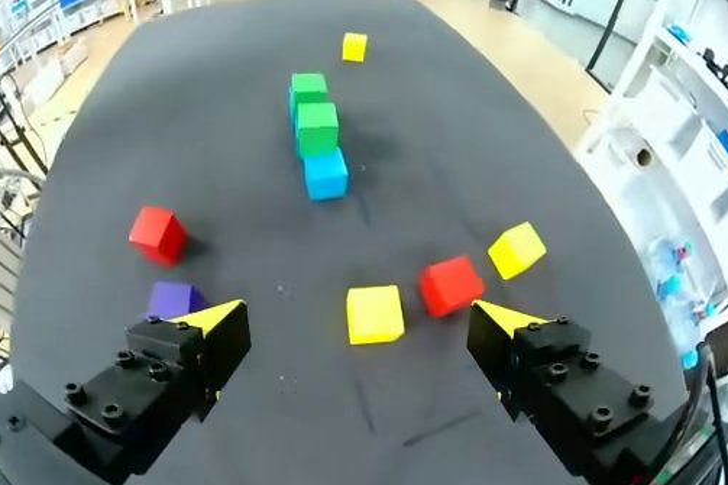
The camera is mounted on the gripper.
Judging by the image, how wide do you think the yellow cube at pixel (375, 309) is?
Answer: about 0.033m
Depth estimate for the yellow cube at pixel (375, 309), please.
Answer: about 0.174m
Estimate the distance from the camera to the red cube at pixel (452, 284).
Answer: about 0.188m
